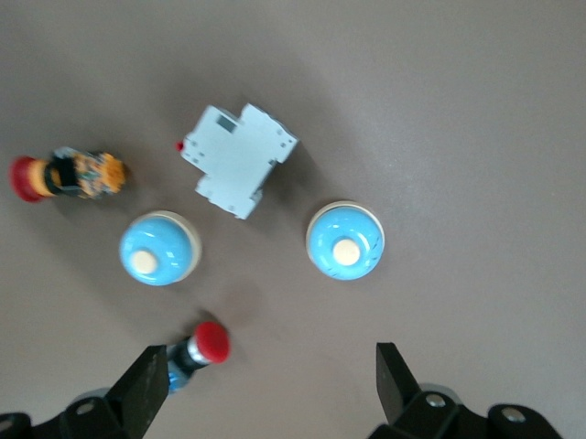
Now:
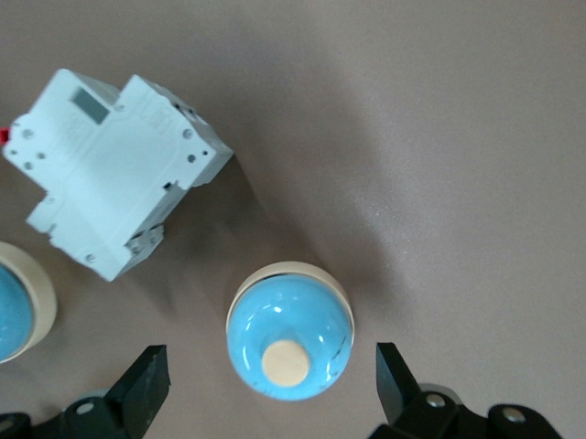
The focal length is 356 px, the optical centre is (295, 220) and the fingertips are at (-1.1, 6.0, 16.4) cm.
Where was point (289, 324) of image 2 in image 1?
[345, 233]
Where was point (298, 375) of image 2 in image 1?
[354, 257]
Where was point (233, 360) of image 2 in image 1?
[313, 259]
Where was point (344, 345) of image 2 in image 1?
[378, 241]
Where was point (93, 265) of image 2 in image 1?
[234, 212]
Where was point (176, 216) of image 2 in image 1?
[268, 182]
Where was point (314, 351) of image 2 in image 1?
[361, 245]
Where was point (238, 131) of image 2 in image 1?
[300, 126]
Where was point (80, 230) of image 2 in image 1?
[225, 193]
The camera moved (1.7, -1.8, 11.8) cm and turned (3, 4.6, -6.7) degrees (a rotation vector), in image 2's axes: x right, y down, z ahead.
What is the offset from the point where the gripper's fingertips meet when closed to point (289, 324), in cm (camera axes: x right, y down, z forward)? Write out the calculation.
Same point in image 1: (345, 233)
Lens distortion: small
Corrected for the turn = (345, 233) rotated by (-3, -4.6, 6.7) degrees = (313, 256)
Disparity in y = 256 - 324 = -68 px
Pixels from centre = 256 - 220 = 36 px
Depth = (focal length * move down - pixels from centre * move ahead) / disparity = (356 * (-1.8) - 36 * 11.8) / (-68) = (-640.8 - 424.8) / (-68) = -1065.6 / (-68) = 15.7 cm
Right of the camera = (x - centre x) * depth / focal length = (289 - 295) * 15.7 / 356 = -0.3 cm
Down from the camera = (y - centre y) * depth / focal length = (324 - 220) * 15.7 / 356 = 4.6 cm
From the fingertips = (right, down, depth) - fingertips = (-0.3, 4.6, 15.7) - (-1.1, 6.0, 16.4) = (0.8, -1.4, -0.7) cm
Would closing now pinch that exact spot? maybe
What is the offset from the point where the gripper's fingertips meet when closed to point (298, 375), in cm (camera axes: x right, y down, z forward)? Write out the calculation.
Same point in image 1: (354, 257)
Lens distortion: small
Corrected for the turn = (354, 257) rotated by (-3, -4.6, 6.7) degrees = (320, 280)
Disparity in y = 280 - 375 = -95 px
Pixels from centre = 280 - 220 = 60 px
Depth = (focal length * move down - pixels from centre * move ahead) / disparity = (356 * (-1.8) - 60 * 11.8) / (-95) = (-640.8 - 708) / (-95) = -1348.8 / (-95) = 14.2 cm
Right of the camera = (x - centre x) * depth / focal length = (298 - 295) * 14.2 / 356 = 0.1 cm
Down from the camera = (y - centre y) * depth / focal length = (375 - 220) * 14.2 / 356 = 6.2 cm
From the fingertips = (right, down, depth) - fingertips = (0.1, 6.2, 14.2) - (-1.1, 6.0, 16.4) = (1.2, 0.2, -2.2) cm
Would closing now pinch that exact spot? yes
